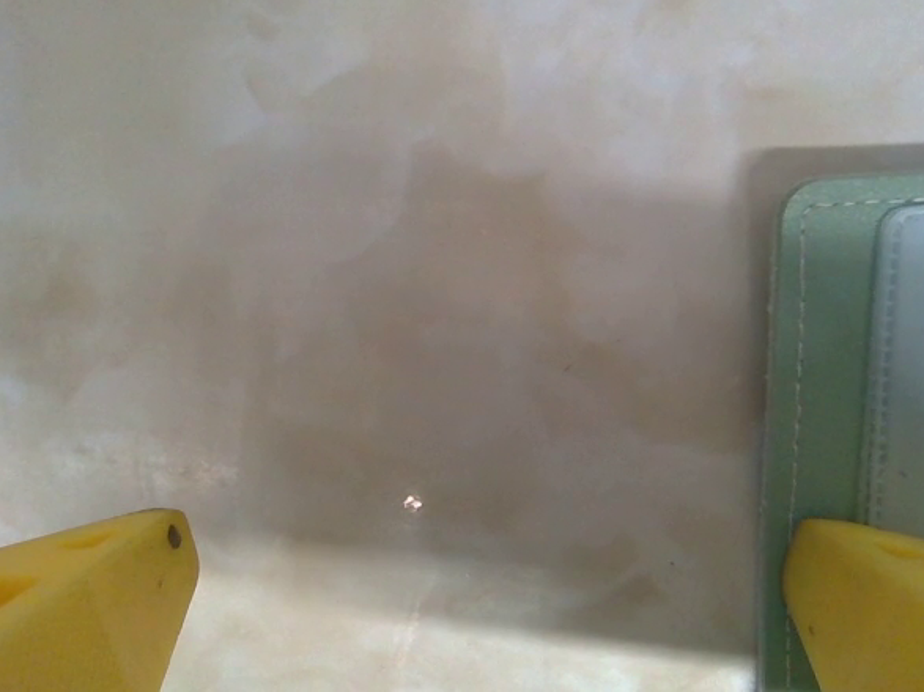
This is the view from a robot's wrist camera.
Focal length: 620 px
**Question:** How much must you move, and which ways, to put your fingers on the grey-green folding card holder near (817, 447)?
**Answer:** Right: 4.8 centimetres / up: 1.5 centimetres / forward: 0.4 centimetres.

